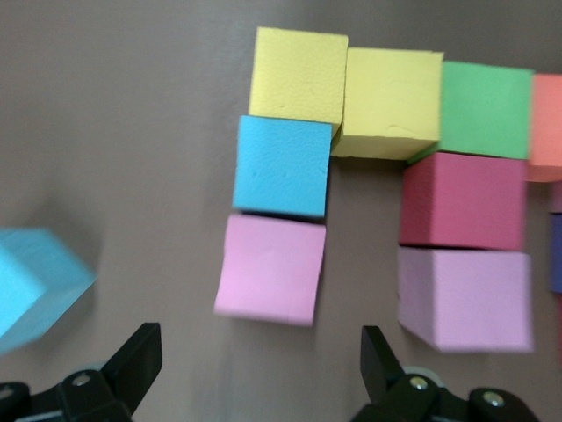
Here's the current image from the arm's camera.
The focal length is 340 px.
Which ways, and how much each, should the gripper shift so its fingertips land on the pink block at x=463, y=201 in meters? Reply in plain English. Using the gripper's own axes, the move from the fingertips to the pink block at x=463, y=201 is 0.125 meters to the right, 0.066 meters up and 0.059 meters forward.
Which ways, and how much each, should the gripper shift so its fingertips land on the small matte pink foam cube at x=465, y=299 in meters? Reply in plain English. Using the gripper's own axes, the move from the fingertips to the small matte pink foam cube at x=465, y=299 is 0.124 meters to the right, 0.005 meters up and 0.048 meters forward.
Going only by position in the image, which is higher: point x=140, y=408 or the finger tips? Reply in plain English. In the image, the finger tips appear higher than point x=140, y=408.
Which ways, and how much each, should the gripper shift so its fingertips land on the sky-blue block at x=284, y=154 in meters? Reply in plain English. Using the gripper's own axes, the move from the fingertips to the sky-blue block at x=284, y=154 is 0.011 meters to the right, 0.096 meters up and 0.060 meters forward.
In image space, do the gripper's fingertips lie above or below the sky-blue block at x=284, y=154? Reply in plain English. In the picture, the gripper's fingertips are below the sky-blue block at x=284, y=154.
